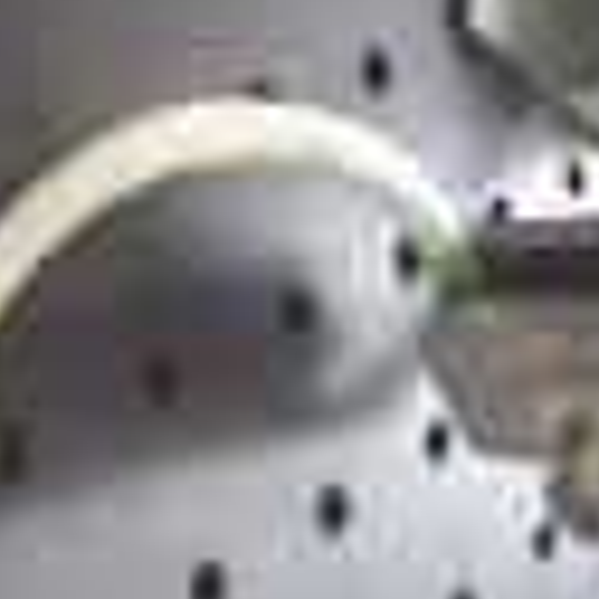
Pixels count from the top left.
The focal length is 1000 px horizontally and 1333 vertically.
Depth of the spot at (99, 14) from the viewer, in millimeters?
135
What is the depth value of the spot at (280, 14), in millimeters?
153
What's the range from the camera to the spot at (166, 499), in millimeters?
140
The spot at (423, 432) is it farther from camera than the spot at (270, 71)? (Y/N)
Y
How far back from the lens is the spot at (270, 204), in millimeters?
152
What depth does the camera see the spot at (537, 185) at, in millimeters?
188
